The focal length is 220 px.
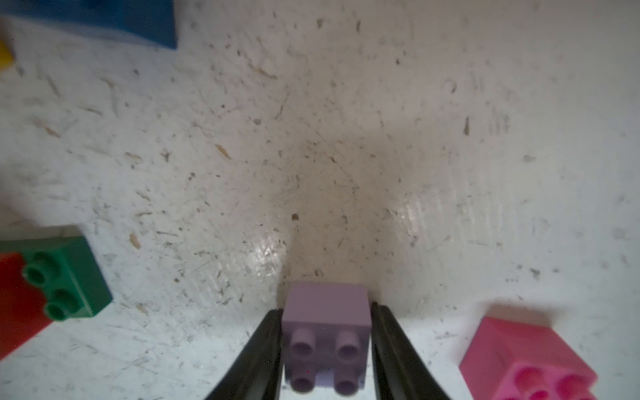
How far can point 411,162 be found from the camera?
8.4cm

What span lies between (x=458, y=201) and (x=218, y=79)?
98 mm

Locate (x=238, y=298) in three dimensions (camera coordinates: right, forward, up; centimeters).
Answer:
(-4.0, 10.4, -4.5)

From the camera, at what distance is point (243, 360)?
0.068 metres

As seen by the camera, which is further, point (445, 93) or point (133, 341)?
point (133, 341)

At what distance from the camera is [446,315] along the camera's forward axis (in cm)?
10.4

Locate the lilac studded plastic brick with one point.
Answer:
[327, 338]

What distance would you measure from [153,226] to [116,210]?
0.051 feet

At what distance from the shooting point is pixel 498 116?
7.9cm

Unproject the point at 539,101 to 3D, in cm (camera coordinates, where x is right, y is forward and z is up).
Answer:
(7.4, 7.7, 3.0)

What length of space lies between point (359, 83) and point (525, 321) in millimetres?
124

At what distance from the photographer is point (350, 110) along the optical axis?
0.080m

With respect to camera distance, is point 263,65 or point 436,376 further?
point 436,376

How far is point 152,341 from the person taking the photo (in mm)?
112

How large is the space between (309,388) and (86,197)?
11.4 centimetres

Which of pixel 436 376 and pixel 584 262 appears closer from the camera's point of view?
pixel 584 262

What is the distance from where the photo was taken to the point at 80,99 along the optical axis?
0.080m

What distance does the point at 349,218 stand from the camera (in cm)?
9.1
